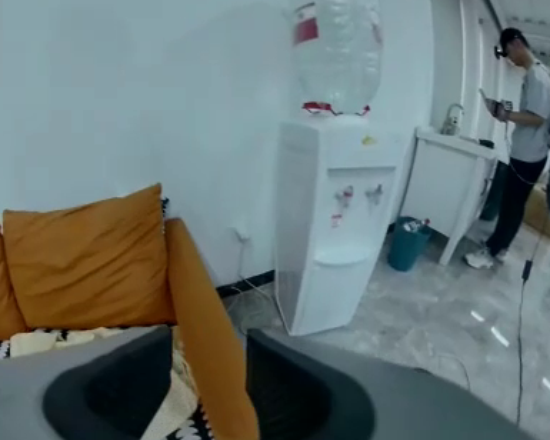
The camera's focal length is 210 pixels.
Input: Where along the depth axis is the surface at (345,129), counting from the camera? Measure in cm. Number only.
Output: 51.7
Input: Which would the camera see as farther away: the surface at (320,220) or the surface at (285,400)?
Output: surface at (320,220)
Input: Guess how far the surface at (399,327) is from the lens. Measure in cm. Number only.
Output: 97.4
Input: Please compute the straight-line distance between the surface at (147,399) and the surface at (43,190). Measure in cm. Number only.
Output: 77.2
Input: I'm trying to figure out if the surface at (249,303) or the surface at (147,399) is closer to the camera. Which?
Output: surface at (147,399)
Input: How far back from the lens is the surface at (43,190)? Measure in cm. Number only.
Output: 42.1
Input: Between the surface at (399,327) and the surface at (285,400), what's the distance? Measure in cm. Number only.
Output: 117.0
